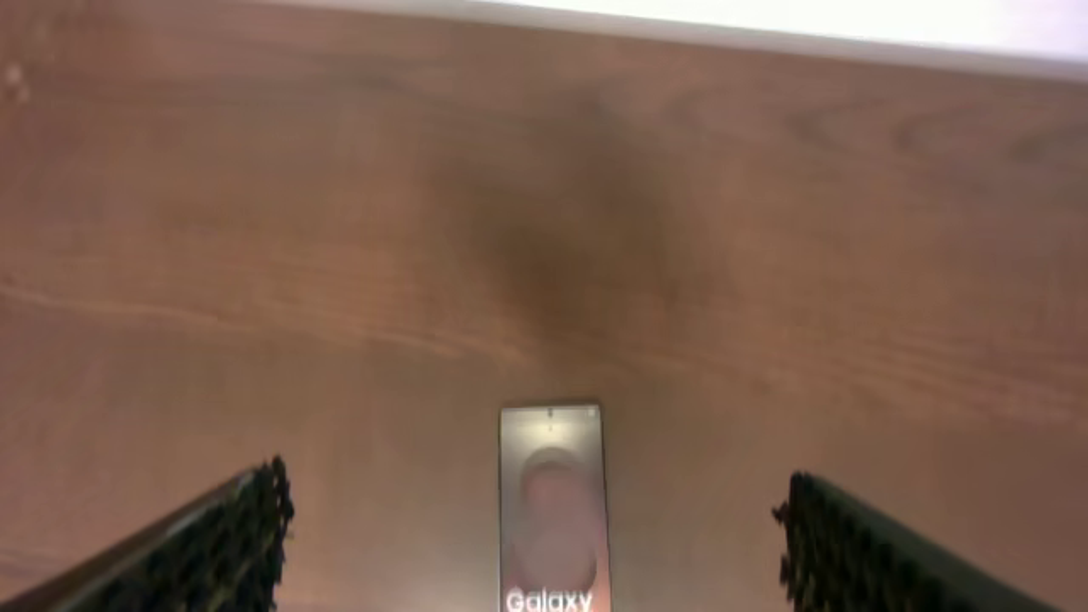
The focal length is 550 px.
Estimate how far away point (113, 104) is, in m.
0.50
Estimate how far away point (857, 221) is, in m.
0.47
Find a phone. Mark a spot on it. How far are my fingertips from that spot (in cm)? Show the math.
Where the fingertips would meet: pixel (542, 501), depth ≈ 9.5 cm
Phone: pixel (553, 509), depth ≈ 38.9 cm
Ahead = object depth - fingertip depth = 38.9 - 9.5 = 29.4 cm
Right of the fingertips ≈ 0.5 cm
Down from the fingertips ≈ 10.9 cm
Total distance = √(ahead² + right² + down²) = √(29.4² + 0.5² + 10.9²) = 31.4 cm
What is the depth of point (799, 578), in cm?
9.1
